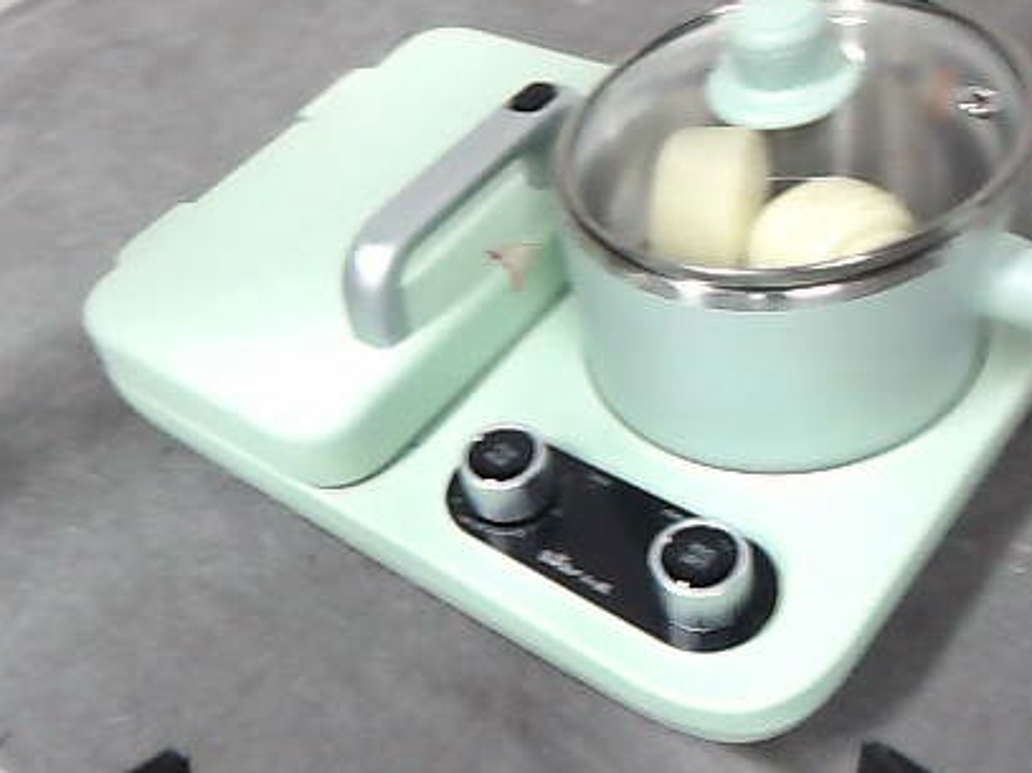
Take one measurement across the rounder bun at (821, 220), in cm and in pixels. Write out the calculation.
Actual size ≈ 5.2 cm
Opposite edges: (752, 229), (906, 210)
Size in pixels = √((906 - 752)² + (229 - 210)²) = 155 px
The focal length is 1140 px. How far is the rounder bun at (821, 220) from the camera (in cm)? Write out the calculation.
Distance = focal length × actual size / size in pixels = 1140 × 5.2 / 155 = 38.2 cm
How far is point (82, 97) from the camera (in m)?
0.791
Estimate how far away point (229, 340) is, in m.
0.461
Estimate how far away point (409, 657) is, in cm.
45.7
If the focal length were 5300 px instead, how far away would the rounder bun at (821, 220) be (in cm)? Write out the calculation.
Distance = focal length × actual size / size in pixels = 5300 × 5.2 / 155 = 177.8 cm
